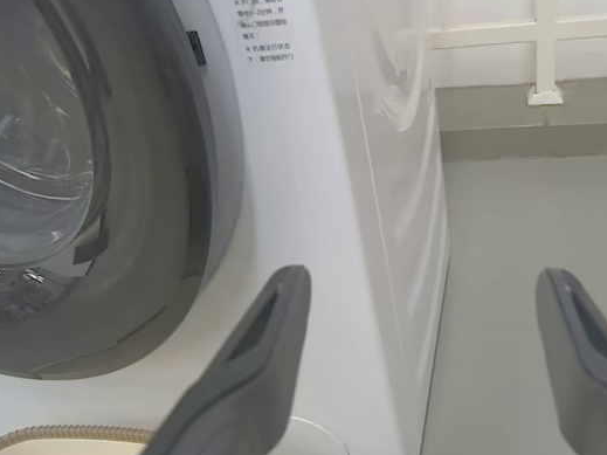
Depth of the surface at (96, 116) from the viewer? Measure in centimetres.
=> Roughly 35.6 cm.
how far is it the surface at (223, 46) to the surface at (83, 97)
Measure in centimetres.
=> Roughly 8.5 cm.
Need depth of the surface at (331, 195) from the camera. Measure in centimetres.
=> Roughly 38.0 cm.
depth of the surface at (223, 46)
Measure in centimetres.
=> Roughly 35.2 cm.
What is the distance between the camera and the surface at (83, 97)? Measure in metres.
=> Roughly 0.355 m.
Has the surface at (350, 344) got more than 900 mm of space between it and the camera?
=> No.
